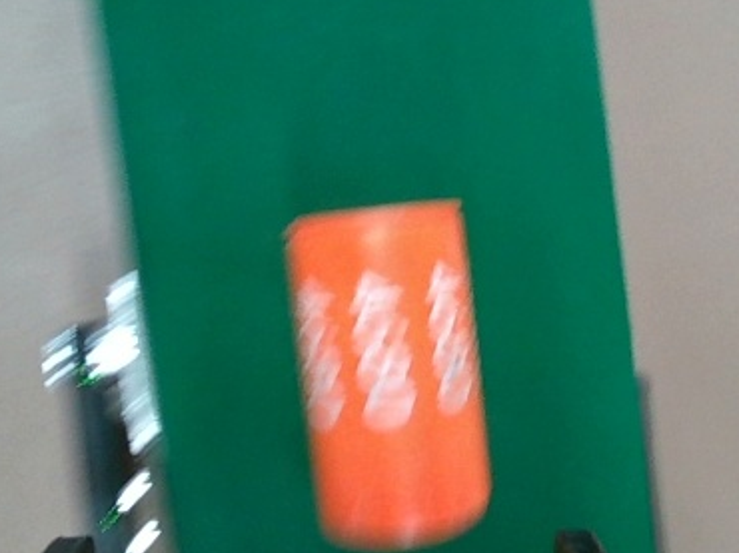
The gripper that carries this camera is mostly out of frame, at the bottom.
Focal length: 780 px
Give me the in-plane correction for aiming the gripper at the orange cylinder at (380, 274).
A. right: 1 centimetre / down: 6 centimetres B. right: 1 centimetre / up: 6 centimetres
B

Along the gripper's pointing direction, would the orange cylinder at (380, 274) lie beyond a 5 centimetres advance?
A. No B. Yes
A

